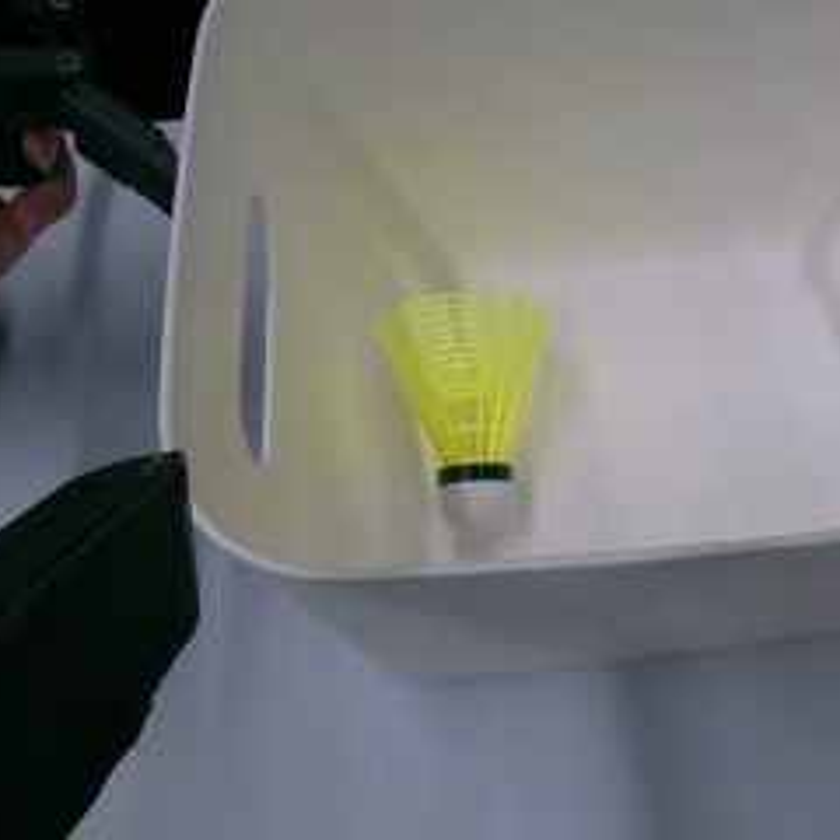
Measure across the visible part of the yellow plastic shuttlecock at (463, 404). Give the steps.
Actual size ~ 8.3 cm
Endpoints: (463, 292), (463, 530)
Size in pixels = 530 - 292 = 238 px
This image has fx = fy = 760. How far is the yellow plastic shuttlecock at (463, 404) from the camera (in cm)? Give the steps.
Distance = focal length * actual size / size in pixels = 760 * 8.3 / 238 = 26.5 cm
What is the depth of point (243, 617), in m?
0.272
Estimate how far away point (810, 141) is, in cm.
29.8
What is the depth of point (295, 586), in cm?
13.2
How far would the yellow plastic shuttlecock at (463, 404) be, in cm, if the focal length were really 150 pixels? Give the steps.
Distance = focal length * actual size / size in pixels = 150 * 8.3 / 238 = 5.2 cm
